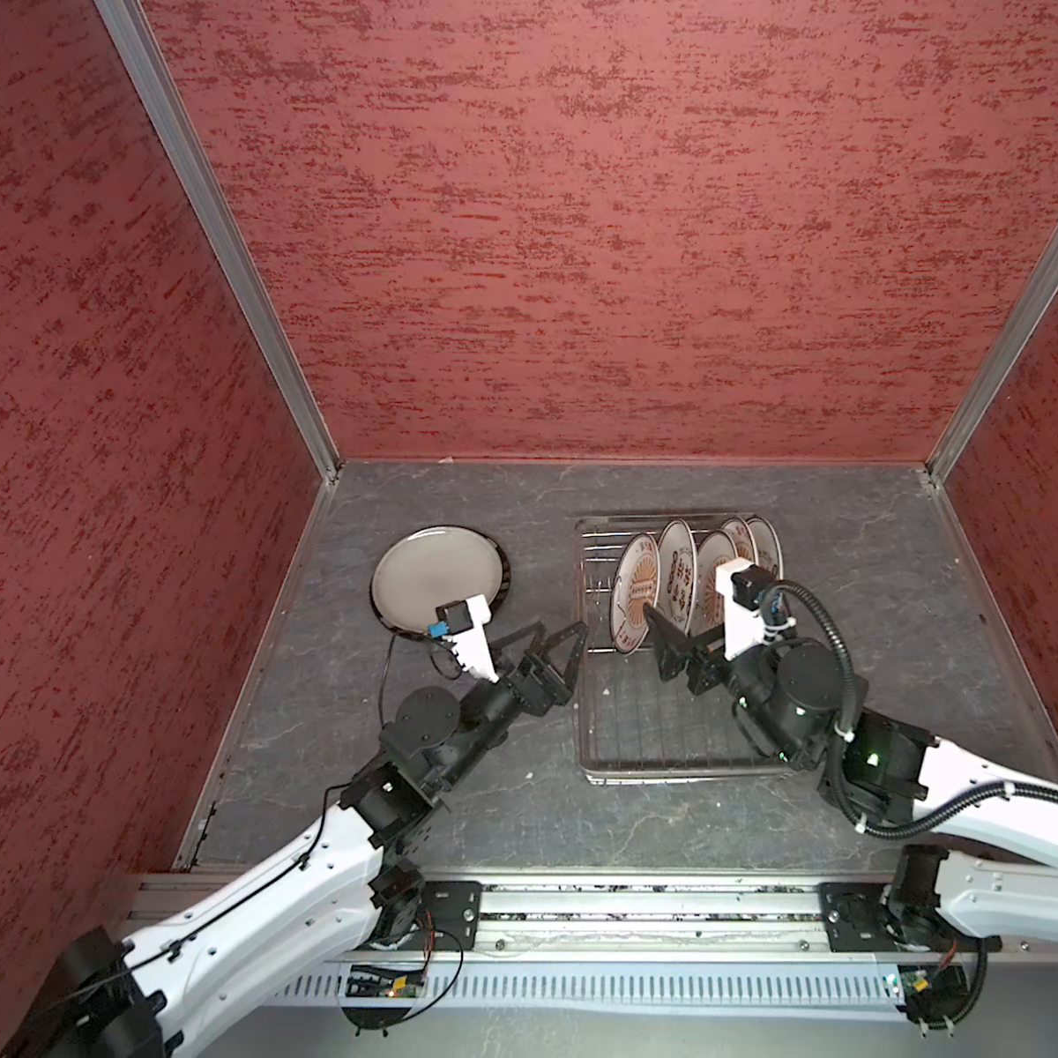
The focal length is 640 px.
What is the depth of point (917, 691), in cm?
95.5
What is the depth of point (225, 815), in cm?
83.5
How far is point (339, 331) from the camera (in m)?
1.06
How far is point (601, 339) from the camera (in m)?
1.06
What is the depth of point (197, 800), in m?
0.88
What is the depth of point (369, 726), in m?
0.90
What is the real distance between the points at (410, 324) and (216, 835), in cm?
78.1
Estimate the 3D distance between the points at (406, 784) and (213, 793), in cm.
46.9
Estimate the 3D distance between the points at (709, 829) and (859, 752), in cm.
34.9
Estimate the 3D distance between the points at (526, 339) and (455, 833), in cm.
74.9
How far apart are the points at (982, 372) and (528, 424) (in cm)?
81.0
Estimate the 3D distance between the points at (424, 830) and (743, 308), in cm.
85.8
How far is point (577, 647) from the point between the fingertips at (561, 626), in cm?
5.9
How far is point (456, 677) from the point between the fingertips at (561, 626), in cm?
13.4
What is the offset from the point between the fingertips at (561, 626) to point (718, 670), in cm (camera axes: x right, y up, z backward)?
16.2, -2.5, 11.5
